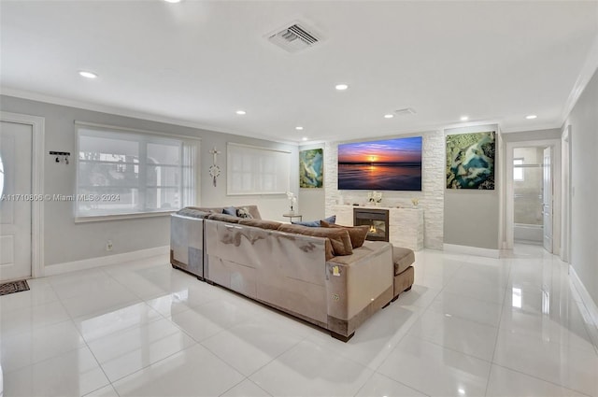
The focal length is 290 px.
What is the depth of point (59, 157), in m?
4.11
